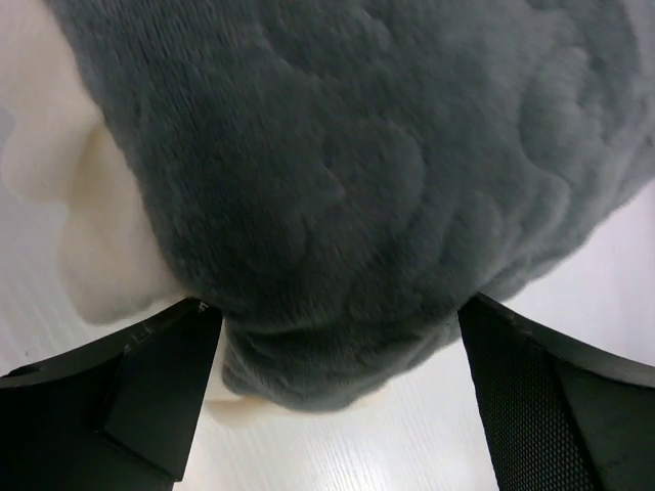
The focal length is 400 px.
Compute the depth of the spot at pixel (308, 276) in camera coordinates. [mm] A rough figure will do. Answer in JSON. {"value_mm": 129}
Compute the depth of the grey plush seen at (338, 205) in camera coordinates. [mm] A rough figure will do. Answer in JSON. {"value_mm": 126}
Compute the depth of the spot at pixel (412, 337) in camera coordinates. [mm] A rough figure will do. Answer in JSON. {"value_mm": 142}
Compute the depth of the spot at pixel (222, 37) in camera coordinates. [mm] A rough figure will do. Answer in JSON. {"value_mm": 119}
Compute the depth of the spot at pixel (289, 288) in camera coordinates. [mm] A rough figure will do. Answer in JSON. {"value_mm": 131}
